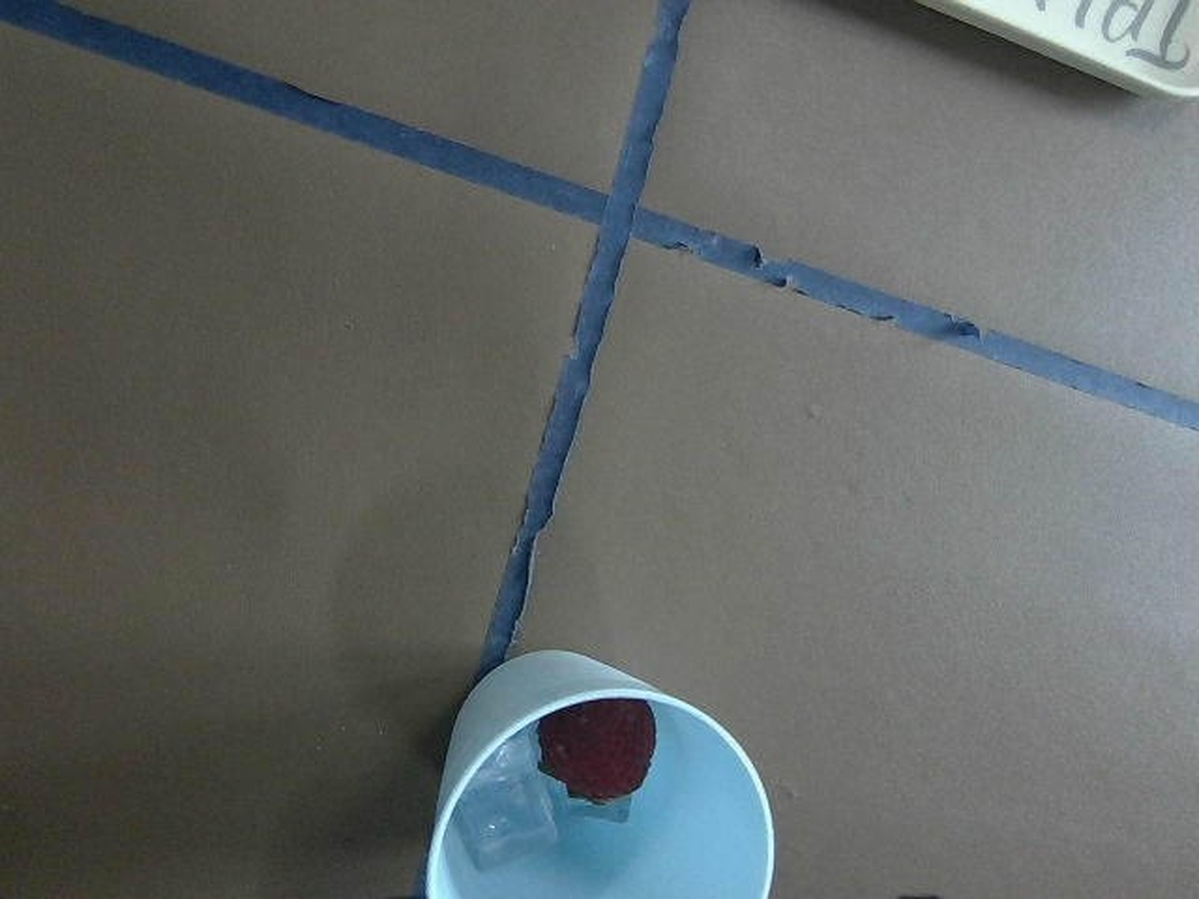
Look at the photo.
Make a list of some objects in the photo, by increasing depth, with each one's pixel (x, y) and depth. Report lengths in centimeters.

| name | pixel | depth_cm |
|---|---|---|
| red strawberry | [602, 750] | 24.2 |
| clear ice cube | [504, 815] | 25.7 |
| clear ice cube | [566, 806] | 26.2 |

